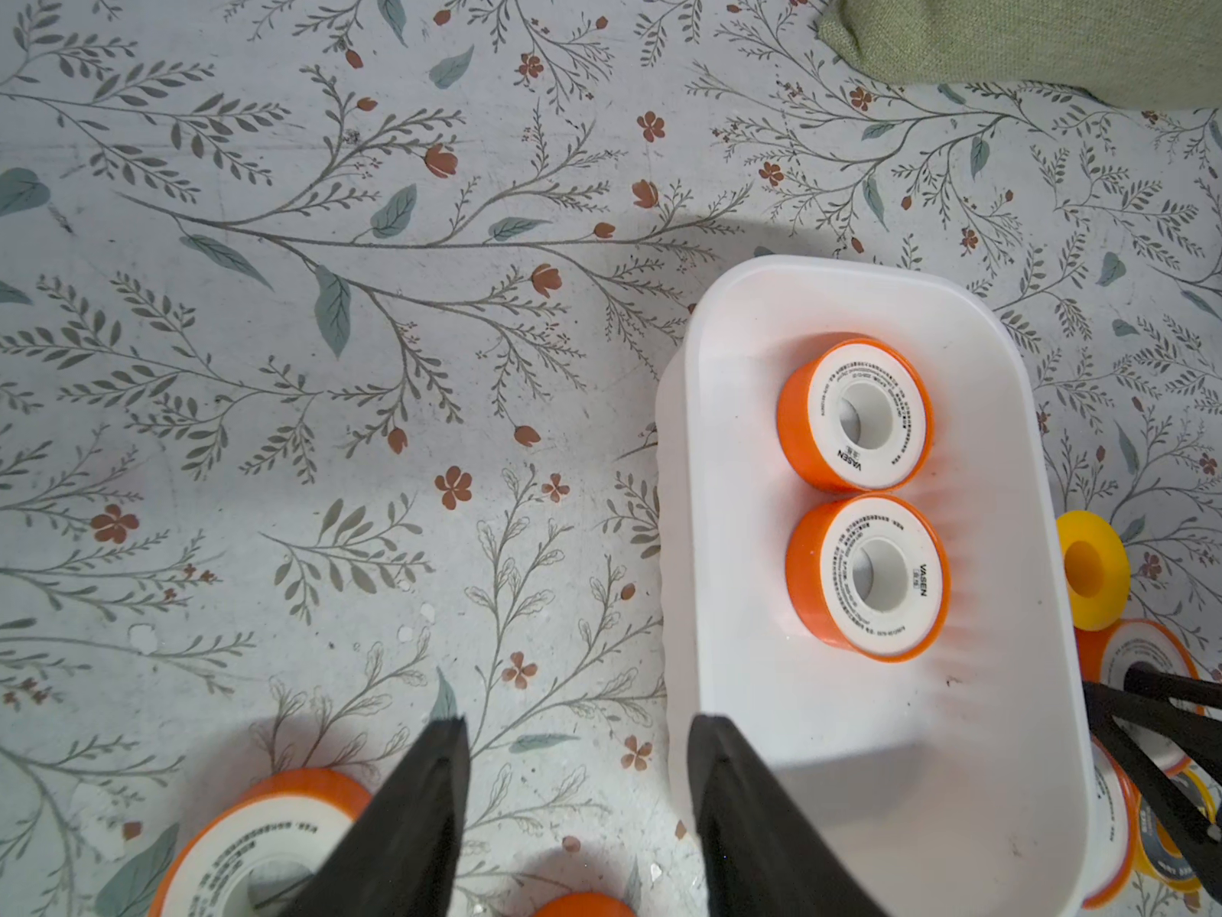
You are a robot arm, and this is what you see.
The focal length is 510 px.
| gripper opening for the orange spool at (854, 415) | 7.5 centimetres |
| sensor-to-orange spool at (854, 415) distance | 25.5 centimetres |
